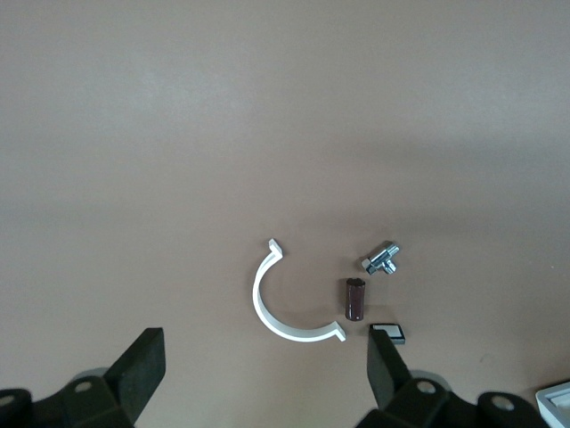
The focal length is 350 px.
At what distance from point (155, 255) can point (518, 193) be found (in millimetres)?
558

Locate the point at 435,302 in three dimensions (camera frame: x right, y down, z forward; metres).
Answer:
(0.239, 0.137, 0.554)

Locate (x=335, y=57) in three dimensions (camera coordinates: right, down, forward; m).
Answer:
(0.063, -0.214, 0.459)

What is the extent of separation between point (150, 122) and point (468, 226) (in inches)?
19.35

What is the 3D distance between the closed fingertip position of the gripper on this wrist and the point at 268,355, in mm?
459

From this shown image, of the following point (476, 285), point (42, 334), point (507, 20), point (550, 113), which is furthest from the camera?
point (42, 334)

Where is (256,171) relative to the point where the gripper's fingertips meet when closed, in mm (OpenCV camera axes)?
(-36, -130, 340)

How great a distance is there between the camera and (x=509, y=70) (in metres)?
0.458

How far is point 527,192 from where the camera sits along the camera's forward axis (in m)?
0.501

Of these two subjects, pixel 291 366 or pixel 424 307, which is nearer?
pixel 424 307

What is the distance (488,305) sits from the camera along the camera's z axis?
55.3 cm

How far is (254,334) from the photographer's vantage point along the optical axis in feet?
1.901

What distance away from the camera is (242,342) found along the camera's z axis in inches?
22.98

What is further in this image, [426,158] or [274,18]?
[426,158]

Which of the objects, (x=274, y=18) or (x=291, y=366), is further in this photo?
(x=291, y=366)

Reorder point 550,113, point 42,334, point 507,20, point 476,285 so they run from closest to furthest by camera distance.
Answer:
point 507,20
point 550,113
point 476,285
point 42,334

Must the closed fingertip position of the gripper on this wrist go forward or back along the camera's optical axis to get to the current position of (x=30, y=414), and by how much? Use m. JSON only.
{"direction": "back", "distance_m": 0.066}

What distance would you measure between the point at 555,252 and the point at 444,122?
272 millimetres

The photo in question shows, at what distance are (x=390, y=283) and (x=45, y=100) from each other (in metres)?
0.576

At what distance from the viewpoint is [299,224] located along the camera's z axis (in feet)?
1.720

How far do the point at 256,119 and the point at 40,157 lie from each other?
32.6 centimetres

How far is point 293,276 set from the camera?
1.798ft

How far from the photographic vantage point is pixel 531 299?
548 mm

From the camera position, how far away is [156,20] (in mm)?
452

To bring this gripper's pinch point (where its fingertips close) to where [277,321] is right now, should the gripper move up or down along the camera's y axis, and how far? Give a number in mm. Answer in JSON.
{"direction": "down", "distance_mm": 108}

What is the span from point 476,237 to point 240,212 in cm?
36.2

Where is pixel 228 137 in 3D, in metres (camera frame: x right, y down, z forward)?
(-0.085, -0.114, 0.492)
